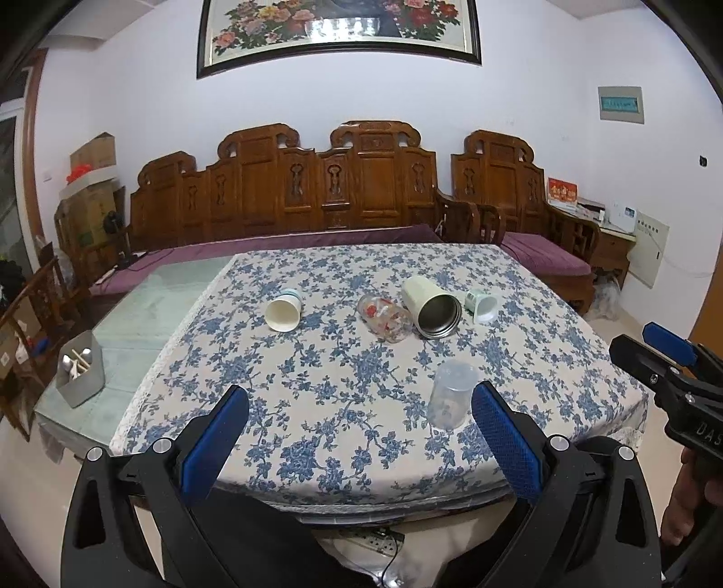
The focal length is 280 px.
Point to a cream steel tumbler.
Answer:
[432,306]

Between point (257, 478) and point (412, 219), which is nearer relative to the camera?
point (257, 478)

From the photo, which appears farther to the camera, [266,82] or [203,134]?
[203,134]

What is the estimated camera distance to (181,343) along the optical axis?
496mm

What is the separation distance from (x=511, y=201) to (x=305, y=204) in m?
1.28

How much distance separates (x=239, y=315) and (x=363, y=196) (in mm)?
1151

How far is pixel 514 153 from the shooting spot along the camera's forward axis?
138.8cm

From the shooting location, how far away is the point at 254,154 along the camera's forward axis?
1378 millimetres

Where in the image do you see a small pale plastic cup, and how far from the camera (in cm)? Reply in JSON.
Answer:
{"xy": [481, 308], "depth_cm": 53.5}

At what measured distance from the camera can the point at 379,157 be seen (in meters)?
1.42

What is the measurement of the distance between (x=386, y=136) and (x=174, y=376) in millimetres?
1543

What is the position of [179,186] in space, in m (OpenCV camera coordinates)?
(-1.175, -0.786, 1.396)

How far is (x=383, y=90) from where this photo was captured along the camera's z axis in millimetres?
1256

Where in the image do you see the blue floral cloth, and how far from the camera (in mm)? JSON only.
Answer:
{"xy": [316, 398], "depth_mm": 390}

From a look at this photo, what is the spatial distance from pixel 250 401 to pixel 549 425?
1.481 ft

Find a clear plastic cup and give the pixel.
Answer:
(452, 395)

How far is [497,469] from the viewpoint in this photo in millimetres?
289

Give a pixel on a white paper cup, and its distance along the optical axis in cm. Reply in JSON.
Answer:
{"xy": [283, 311], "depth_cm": 52.2}

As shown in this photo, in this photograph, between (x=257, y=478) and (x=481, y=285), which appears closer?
(x=257, y=478)

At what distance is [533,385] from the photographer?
0.39m

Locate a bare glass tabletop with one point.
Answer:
(154,308)

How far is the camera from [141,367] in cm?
43.1

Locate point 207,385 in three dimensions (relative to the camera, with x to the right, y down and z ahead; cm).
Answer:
(-25.6, 13.0, 40.2)
